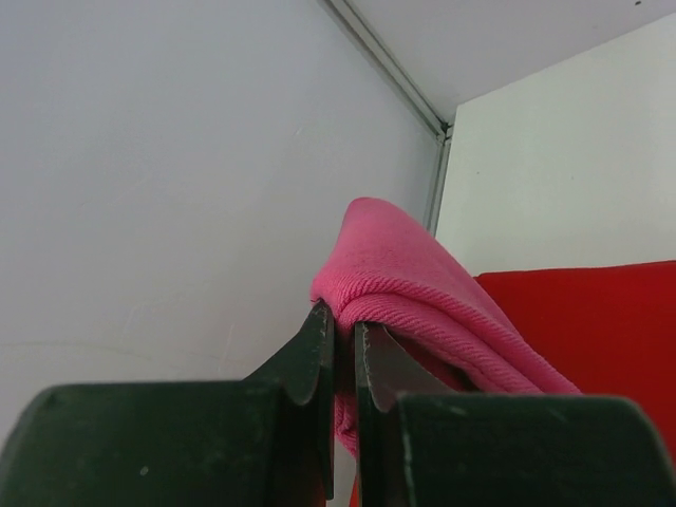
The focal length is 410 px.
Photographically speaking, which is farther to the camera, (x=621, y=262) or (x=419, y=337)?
(x=621, y=262)

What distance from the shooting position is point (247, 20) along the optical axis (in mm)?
539

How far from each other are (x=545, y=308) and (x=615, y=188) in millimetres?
242

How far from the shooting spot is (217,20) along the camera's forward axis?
504mm

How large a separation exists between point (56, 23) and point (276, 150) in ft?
0.828

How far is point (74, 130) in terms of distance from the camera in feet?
1.237

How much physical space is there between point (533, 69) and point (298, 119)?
1.324ft

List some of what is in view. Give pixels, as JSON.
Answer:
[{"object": "pink cloth", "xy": [421, 277]}]

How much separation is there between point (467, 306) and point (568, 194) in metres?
0.477

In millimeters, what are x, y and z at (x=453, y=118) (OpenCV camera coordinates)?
(213, -261, 794)

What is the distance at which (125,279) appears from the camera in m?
0.388

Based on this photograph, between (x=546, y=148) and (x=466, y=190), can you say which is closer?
(x=546, y=148)

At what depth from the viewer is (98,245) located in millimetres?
376

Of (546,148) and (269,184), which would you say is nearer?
(269,184)

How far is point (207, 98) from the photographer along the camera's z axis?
0.479 meters

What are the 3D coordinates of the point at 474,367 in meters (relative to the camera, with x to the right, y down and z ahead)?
(0.039, 0.034, 0.123)

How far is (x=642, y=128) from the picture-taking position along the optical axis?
1.626ft

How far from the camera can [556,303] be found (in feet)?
1.113
